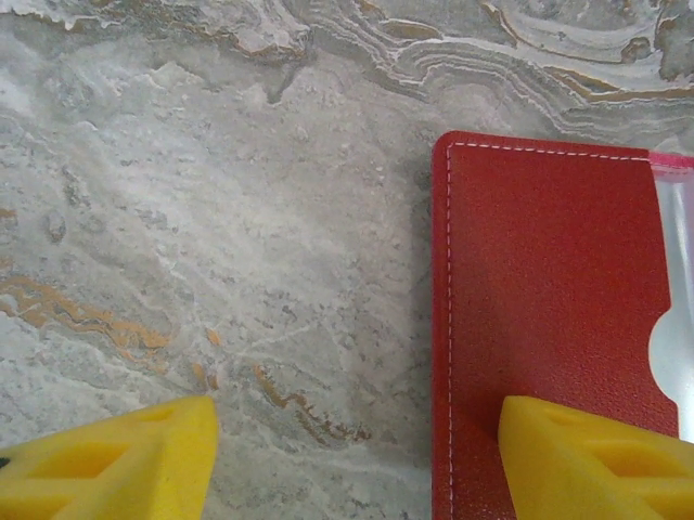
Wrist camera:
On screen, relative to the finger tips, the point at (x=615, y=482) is lower.
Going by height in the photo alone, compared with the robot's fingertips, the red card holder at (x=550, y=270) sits higher.
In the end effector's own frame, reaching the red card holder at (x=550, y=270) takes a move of 5 centimetres to the right, 3 centimetres up and 2 centimetres forward.
